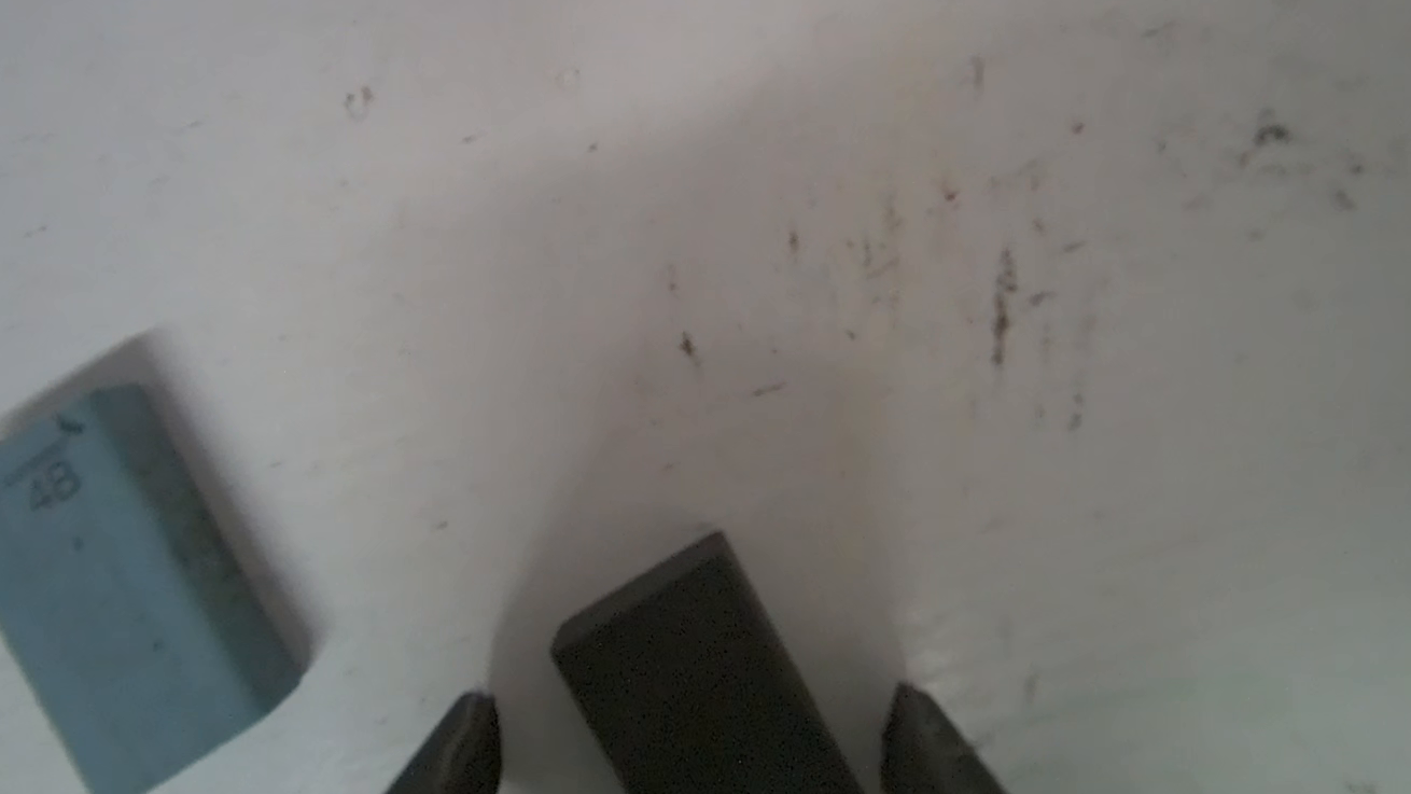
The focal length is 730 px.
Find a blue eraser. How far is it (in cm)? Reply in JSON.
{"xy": [153, 658], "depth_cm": 9.0}
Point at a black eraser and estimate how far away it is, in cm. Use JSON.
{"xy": [676, 667], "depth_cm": 9.1}
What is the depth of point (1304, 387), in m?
0.096
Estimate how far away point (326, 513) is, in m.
0.098
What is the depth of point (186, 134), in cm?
9.6
